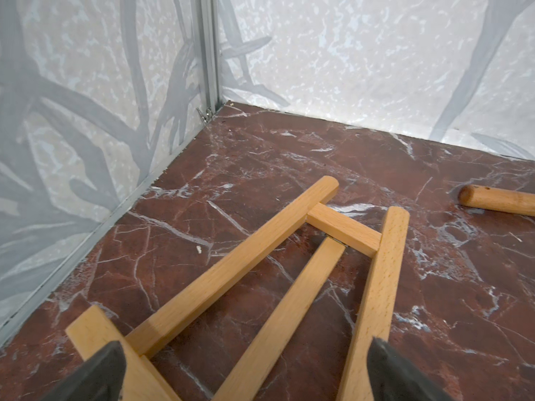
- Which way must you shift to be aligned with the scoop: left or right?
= right
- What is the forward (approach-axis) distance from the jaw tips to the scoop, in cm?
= 17.9
